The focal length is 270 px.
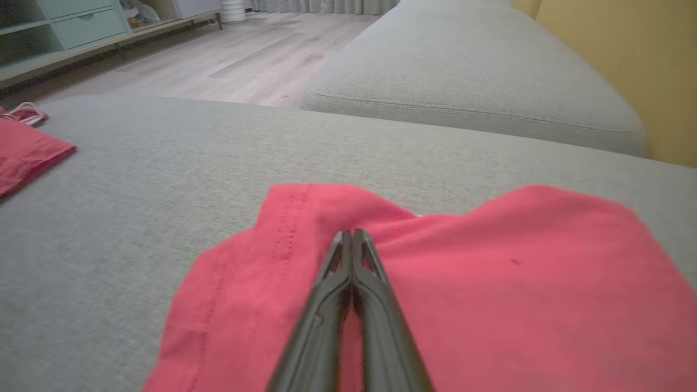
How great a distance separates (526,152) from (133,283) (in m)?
0.291

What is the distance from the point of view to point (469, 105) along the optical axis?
0.383 meters

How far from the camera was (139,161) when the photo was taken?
210mm

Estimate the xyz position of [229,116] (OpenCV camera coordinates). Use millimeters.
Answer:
(-122, -103, 271)

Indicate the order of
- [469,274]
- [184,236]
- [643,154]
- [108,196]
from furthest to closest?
1. [643,154]
2. [108,196]
3. [184,236]
4. [469,274]

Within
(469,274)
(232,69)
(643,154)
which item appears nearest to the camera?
(469,274)

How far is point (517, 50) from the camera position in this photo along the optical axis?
50.9cm

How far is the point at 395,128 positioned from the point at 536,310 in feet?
0.653

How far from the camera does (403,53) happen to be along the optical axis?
47.7 cm

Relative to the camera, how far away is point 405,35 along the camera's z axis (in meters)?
0.568

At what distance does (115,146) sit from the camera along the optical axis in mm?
229

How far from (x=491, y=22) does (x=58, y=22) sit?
210.0 centimetres

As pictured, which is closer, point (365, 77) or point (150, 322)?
point (150, 322)

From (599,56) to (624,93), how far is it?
0.548 ft

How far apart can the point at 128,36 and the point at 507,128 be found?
91.76 inches

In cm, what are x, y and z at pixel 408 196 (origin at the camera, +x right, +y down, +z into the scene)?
(3.8, -1.4, 17.5)

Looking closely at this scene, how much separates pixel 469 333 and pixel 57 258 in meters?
0.212

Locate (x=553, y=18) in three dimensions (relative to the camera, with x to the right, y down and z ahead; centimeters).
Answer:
(67.9, -66.5, 85.3)

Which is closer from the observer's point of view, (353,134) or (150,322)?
(150,322)

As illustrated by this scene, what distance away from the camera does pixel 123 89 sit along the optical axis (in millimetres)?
1385

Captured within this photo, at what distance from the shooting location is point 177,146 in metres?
0.226

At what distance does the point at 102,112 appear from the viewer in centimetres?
28.7

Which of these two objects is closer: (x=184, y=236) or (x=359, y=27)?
(x=184, y=236)
